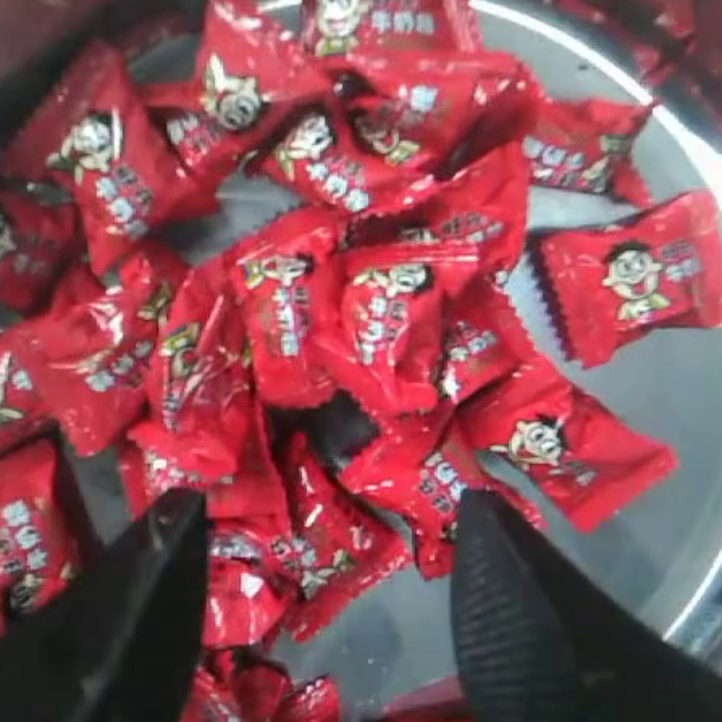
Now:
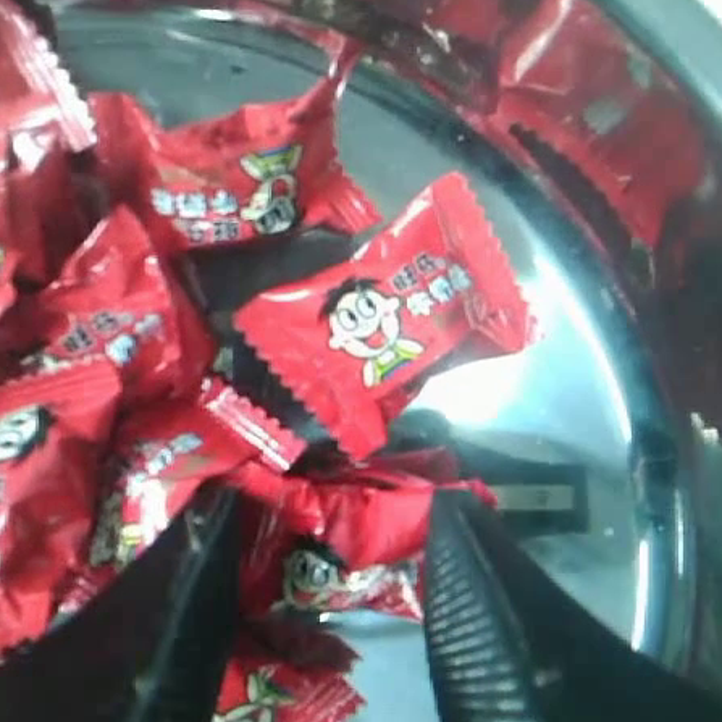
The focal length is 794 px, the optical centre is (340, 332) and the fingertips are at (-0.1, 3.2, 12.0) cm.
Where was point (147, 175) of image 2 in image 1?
[525, 125]
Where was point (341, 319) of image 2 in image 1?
[619, 266]
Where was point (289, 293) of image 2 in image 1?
[588, 236]
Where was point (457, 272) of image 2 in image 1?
[697, 259]
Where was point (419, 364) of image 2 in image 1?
[658, 315]
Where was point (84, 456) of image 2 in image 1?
[444, 306]
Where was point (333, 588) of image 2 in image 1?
[548, 460]
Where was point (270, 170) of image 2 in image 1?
[612, 149]
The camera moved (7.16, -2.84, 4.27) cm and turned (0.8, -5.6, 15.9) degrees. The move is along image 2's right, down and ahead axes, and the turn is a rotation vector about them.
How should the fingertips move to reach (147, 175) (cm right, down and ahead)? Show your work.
Match in image 1: (525, 125)
Lens distortion: small
With the camera's turn undone = (525, 125) rotated by (-0.8, 5.6, -15.9) degrees = (543, 77)
Parallax in x = 543 - 147 = 396 px
Pixels from centre = 543 - 340 = 203 px
Depth = (focal length * move right - pixels from centre * move ahead) / parallax = (794 * 7.16 - 203 * 4.27) / 396 = (5685.04 - 866.81) / 396 = 4818.23 / 396 = 12.2 cm
Right of the camera = (x - centre x) * depth / focal length = (147 - 340) * 12.2 / 794 = -3.0 cm
Down from the camera = (y - centre y) * depth / focal length = (175 - 332) * 12.2 / 794 = -2.4 cm
Offset = (right, down, depth) - fingertips = (-3.0, -2.4, 12.2) - (-0.1, 3.2, 12.0) = (-2.9, -5.6, 0.2) cm
Between the fingers? no
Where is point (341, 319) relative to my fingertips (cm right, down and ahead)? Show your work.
Match in image 1: (619, 266)
Lens distortion: small
With the camera's turn undone = (619, 266) rotated by (-0.8, 5.6, -15.9) degrees = (679, 187)
Parallax in x = 679 - 341 = 338 px
Pixels from centre = 679 - 340 = 339 px
Depth = (focal length * move right - pixels from centre * move ahead) / parallax = (794 * 7.16 - 339 * 4.27) / 338 = (5685.04 - 1447.53) / 338 = 4237.51 / 338 = 12.5 cm
Right of the camera = (x - centre x) * depth / focal length = (341 - 340) * 12.5 / 794 = 0.0 cm
Down from the camera = (y - centre y) * depth / focal length = (319 - 332) * 12.5 / 794 = -0.2 cm
Offset = (right, down, depth) - fingertips = (0.0, -0.2, 12.5) - (-0.1, 3.2, 12.0) = (0.1, -3.4, 0.5) cm
Between the fingers? no
